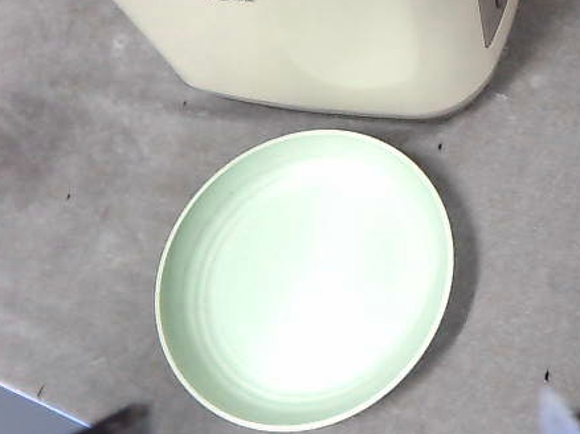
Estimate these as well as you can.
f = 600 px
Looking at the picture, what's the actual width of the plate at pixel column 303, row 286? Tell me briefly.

Something like 198 mm.

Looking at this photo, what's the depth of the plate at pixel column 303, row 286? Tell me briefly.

Maybe 387 mm.

